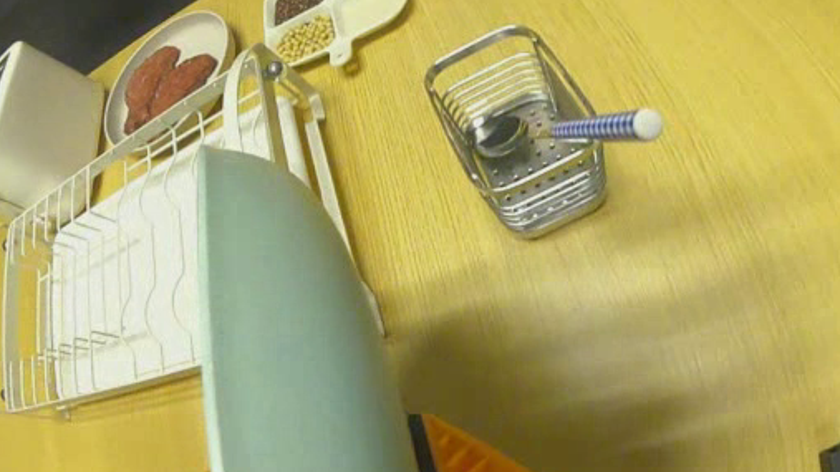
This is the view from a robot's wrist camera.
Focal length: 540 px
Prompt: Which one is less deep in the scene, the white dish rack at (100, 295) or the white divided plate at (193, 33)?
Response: Pretty sure it's the white dish rack.

